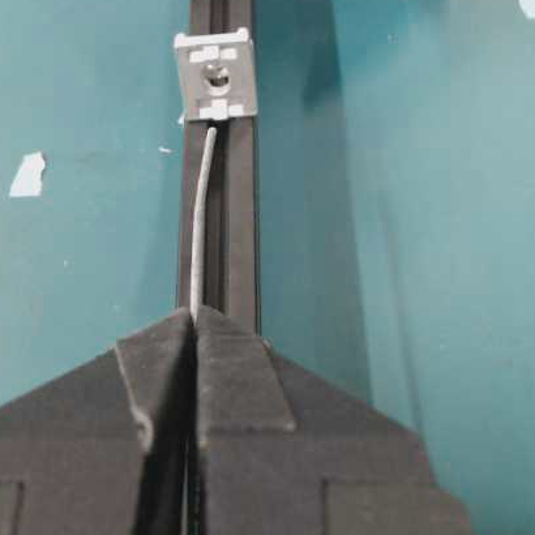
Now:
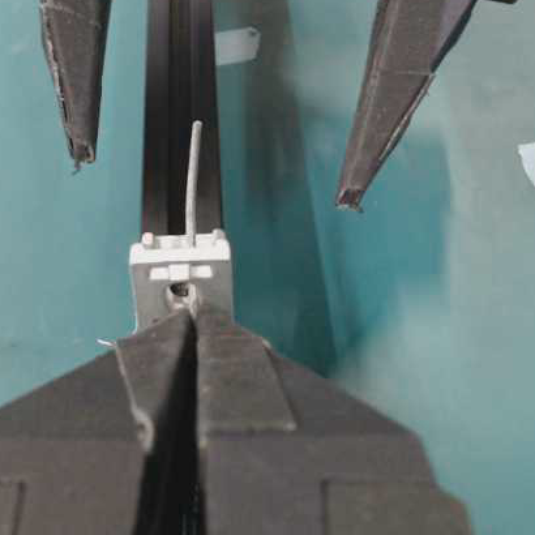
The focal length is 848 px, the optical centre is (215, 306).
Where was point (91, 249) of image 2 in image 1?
[155, 83]
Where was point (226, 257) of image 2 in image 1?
[246, 39]
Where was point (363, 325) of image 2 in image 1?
[374, 130]
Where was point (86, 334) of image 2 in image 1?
[150, 145]
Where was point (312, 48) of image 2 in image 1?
out of view
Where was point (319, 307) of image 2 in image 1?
[338, 118]
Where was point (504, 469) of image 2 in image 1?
[481, 229]
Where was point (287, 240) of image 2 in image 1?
[314, 69]
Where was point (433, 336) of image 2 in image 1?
[431, 136]
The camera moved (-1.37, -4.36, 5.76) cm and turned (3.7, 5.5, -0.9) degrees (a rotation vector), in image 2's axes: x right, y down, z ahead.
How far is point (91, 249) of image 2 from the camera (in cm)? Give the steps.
Match in image 1: (155, 83)
Lens distortion: small
Corrected for the turn = (155, 83) rotated by (-3.7, -5.5, 0.9) degrees = (77, 137)
Disparity in y = 137 - 249 = -112 px
Pixels from centre = 137 - 306 = -169 px
Depth = (focal length * move down - pixels from centre * move ahead) / disparity = (848 * (-4.36) - (-169) * 5.76) / (-112) = (-3697.28 - (-973.44)) / (-112) = -2723.84 / (-112) = 24.3 cm
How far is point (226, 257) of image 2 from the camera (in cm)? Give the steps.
Match in image 1: (246, 39)
Lens distortion: small
Corrected for the turn = (246, 39) rotated by (-3.7, -5.5, 0.9) degrees = (168, 98)
Disparity in y = 98 - 257 = -159 px
Pixels from centre = 98 - 306 = -208 px
Depth = (focal length * move down - pixels from centre * move ahead) / disparity = (848 * (-4.36) - (-208) * 5.76) / (-159) = (-3697.28 - (-1198.08)) / (-159) = -2499.2 / (-159) = 15.7 cm
